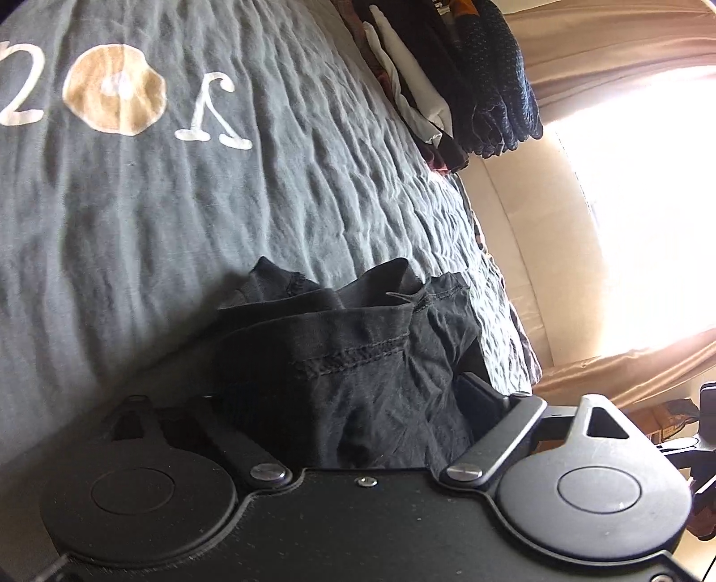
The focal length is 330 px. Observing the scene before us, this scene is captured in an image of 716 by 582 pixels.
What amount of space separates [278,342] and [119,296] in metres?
0.06

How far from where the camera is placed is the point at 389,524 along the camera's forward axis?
48 mm

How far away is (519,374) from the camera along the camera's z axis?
63.1 cm

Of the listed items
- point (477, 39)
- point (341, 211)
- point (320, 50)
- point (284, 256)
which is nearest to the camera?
point (284, 256)

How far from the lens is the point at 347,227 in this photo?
0.25 meters

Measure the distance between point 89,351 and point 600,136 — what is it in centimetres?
172.8

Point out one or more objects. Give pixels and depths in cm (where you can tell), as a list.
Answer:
- bright curtained window (627, 178)
- garment (358, 358): 11.0 cm

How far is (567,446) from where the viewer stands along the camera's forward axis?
6.2 centimetres

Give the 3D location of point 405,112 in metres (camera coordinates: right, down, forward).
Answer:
(0.062, -0.291, 0.474)

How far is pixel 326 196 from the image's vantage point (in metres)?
0.23

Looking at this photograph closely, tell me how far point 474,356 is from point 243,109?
9.48 inches

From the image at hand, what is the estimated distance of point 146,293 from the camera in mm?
97

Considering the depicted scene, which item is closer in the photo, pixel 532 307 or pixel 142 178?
pixel 142 178

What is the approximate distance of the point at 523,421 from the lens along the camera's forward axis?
0.261ft

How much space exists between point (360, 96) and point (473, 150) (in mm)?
312

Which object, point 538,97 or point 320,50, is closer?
point 320,50

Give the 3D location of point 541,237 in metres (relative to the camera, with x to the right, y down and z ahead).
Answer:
(0.773, -0.253, 1.319)

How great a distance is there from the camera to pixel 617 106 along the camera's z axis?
96.0 centimetres
